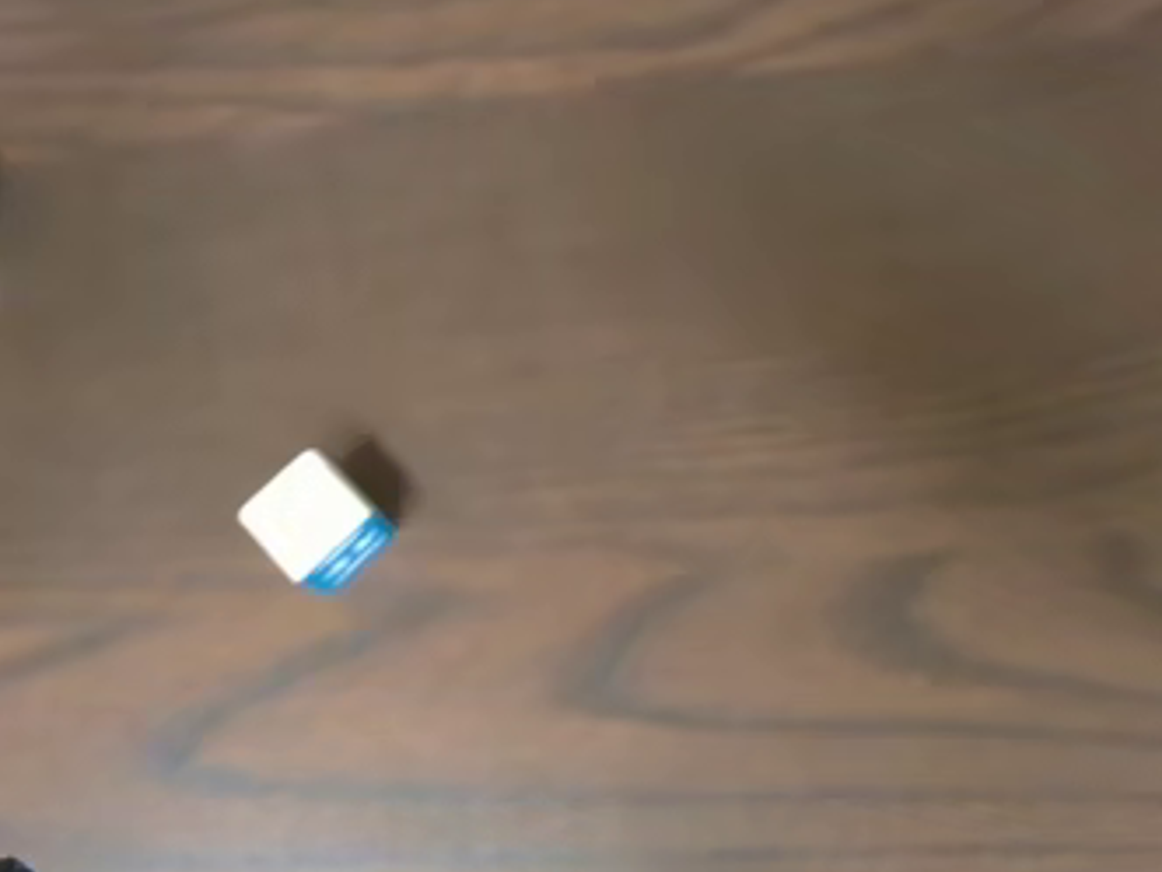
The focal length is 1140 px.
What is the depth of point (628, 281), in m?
0.393
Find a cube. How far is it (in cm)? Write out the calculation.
Position in the image: (309, 520)
Edge pixels: (269, 479), (358, 568)
Apparent span = sqrt((358 - 269)**2 + (568 - 479)**2) = 126 px
Real span ~ 3.9 cm
Depth = focal length * real span / apparent span = 1140 * 3.9 / 126 = 35.3 cm
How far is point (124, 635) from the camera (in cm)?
38.0
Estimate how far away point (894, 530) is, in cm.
36.5
